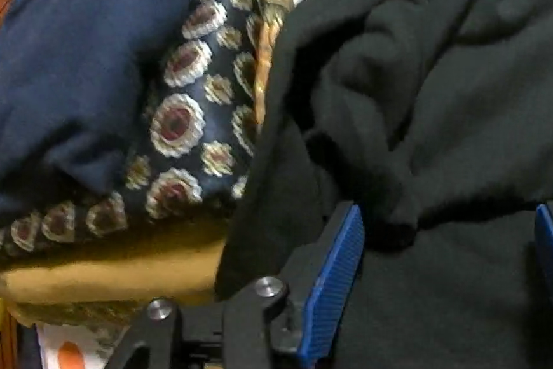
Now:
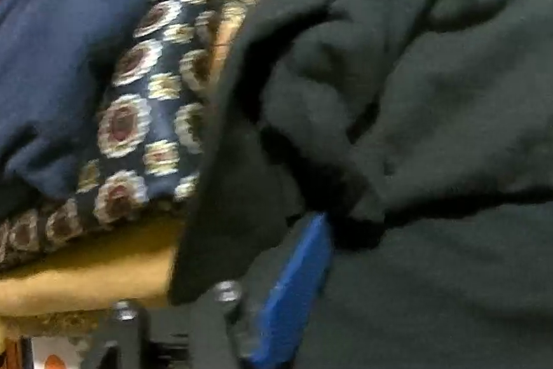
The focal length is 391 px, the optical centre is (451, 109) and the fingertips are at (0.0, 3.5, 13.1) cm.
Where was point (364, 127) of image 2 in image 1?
[400, 136]
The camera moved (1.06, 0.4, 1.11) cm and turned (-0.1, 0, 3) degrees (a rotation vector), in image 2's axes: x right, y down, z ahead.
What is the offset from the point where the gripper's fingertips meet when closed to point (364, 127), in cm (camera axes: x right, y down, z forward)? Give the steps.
Same point in image 1: (400, 136)
Lens distortion: small
Corrected for the turn = (400, 136) rotated by (0.1, 0, -3) degrees = (401, 138)
Shift in x = 401 − 364 = 37 px
Pixels from centre = 401 − 451 = -50 px
Depth = (focal length × move right − pixels from centre × move ahead) / shift = (391 × 1.06 − (-50) × 1.11) / 37 = (414.46 − (-55.5)) / 37 = 469.96 / 37 = 12.7 cm
Right of the camera = (x − centre x) × depth / focal length = (364 − 451) × 12.7 / 391 = -2.8 cm
Down from the camera = (y − centre y) × depth / focal length = (127 − 109) × 12.7 / 391 = 0.6 cm
From the fingertips = (right, down, depth) − fingertips = (-2.8, 0.6, 12.7) − (0.0, 3.5, 13.1) = (-2.8, -2.9, -0.4) cm
Between the fingers? no
